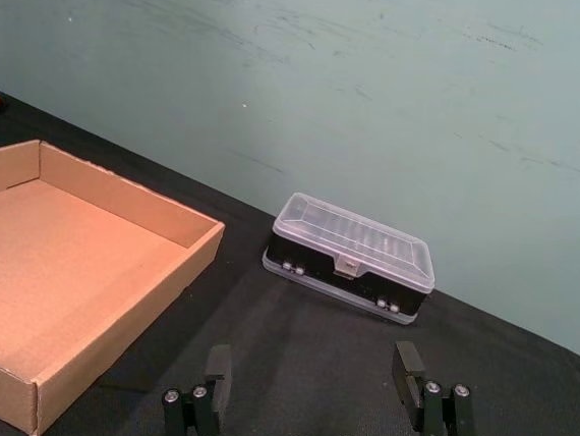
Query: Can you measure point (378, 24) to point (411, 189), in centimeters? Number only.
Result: 26.9
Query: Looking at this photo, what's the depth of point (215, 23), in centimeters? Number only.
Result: 69.7
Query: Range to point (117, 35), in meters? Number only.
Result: 0.765
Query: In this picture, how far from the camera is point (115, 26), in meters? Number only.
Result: 0.760
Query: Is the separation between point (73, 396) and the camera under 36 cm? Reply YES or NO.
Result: YES
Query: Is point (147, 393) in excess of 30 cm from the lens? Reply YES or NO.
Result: NO
